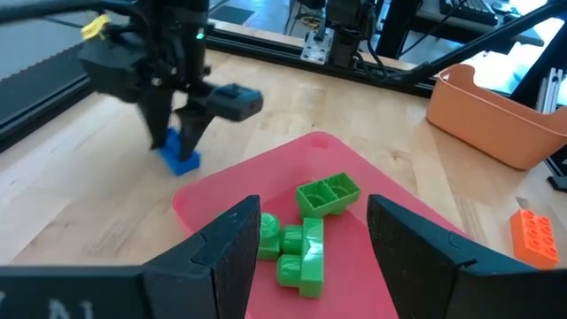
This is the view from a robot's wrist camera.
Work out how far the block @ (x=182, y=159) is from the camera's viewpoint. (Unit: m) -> Roughly 0.320 m.
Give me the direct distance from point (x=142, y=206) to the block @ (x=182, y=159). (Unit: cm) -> I'd say 6.4 cm.
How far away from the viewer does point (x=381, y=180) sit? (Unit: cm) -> Estimated at 28.6 cm.
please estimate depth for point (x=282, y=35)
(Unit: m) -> 0.706 m from the camera.
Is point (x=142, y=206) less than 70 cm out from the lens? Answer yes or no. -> Yes
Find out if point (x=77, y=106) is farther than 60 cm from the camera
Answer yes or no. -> No
